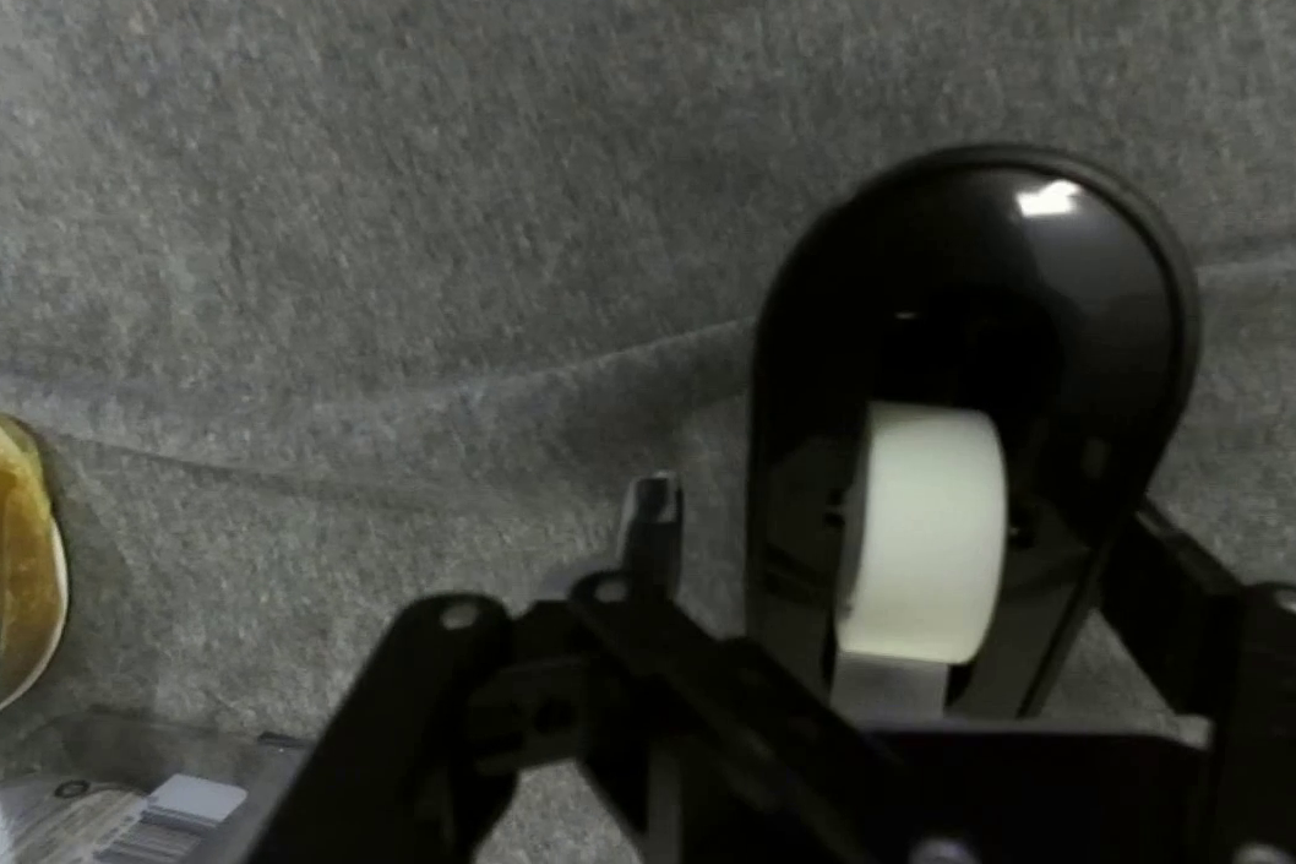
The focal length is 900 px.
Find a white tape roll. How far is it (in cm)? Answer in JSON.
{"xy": [926, 498], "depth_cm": 13.9}
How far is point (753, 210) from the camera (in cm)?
18.9
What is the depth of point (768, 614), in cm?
16.5
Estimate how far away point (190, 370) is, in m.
0.203
